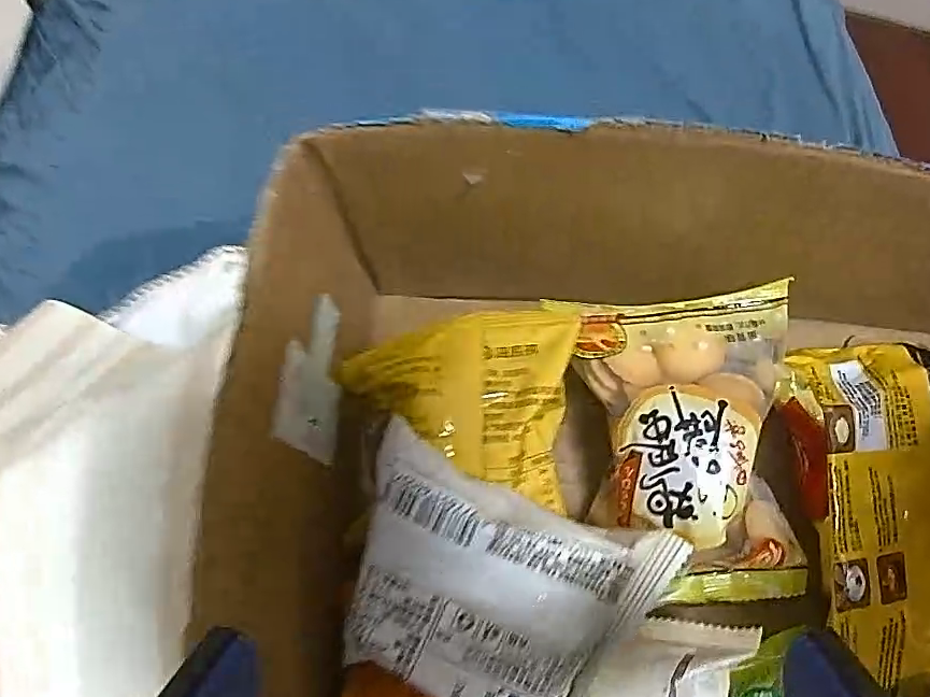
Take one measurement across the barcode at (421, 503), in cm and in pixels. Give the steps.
True span: about 3.0 cm
Endpoints: (387, 486), (476, 531)
Apparent span = sqrt((476 - 387)^2 + (531 - 486)^2) = 100 px
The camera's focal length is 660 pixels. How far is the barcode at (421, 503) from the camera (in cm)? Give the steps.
Depth = focal length * true span / apparent span = 660 * 3.0 / 100 = 19.8 cm
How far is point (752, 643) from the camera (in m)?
0.21
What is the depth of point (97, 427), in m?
0.25
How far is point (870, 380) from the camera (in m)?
0.23
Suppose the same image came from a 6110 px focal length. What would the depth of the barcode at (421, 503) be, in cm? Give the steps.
Depth = focal length * true span / apparent span = 6110 * 3.0 / 100 = 183.3 cm
